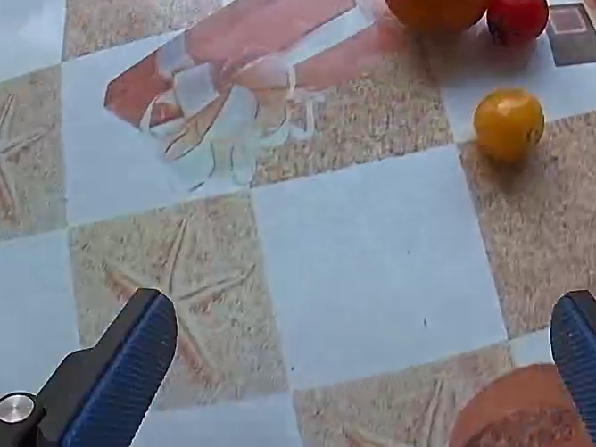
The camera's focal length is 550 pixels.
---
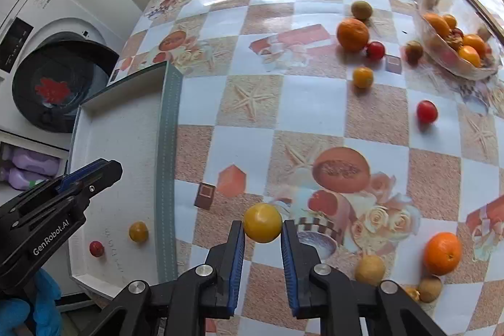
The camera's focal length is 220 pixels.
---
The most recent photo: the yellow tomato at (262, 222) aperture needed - 20 mm
